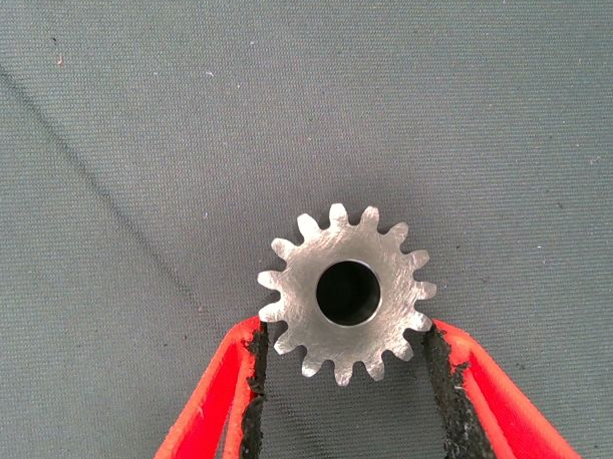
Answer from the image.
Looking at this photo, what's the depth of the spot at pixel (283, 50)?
11.3 cm
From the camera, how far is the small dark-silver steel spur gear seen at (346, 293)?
10.1 cm
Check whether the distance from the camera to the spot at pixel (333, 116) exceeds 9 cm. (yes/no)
yes
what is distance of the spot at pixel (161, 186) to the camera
10.7 cm
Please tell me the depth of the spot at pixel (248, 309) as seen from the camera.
10.6 cm
